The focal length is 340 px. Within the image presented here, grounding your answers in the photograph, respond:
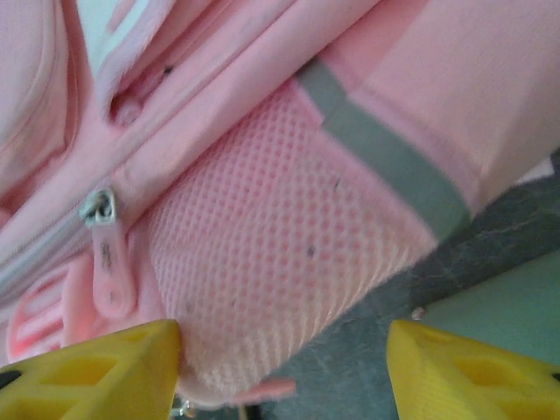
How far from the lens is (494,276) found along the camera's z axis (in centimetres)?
12.2

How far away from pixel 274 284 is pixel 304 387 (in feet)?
0.513

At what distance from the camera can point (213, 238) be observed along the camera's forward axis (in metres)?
0.090

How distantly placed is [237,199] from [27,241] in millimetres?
77

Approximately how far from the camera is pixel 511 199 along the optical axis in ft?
0.389

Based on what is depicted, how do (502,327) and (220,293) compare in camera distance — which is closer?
(220,293)

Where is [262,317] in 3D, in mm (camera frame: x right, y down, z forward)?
(-5, 27, 84)

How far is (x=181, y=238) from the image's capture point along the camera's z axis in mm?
96

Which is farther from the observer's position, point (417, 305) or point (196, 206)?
point (417, 305)

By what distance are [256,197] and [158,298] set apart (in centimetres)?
4.3

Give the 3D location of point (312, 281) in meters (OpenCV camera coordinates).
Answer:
(0.007, 0.017, 0.079)

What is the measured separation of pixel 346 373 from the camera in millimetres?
180

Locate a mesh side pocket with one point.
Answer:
(280,254)

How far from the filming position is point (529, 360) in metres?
0.069

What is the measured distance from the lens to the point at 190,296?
92 mm

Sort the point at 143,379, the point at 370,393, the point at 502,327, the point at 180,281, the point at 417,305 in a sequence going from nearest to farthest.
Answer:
the point at 143,379
the point at 180,281
the point at 502,327
the point at 417,305
the point at 370,393

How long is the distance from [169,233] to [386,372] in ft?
0.406

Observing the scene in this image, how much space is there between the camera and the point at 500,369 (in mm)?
68
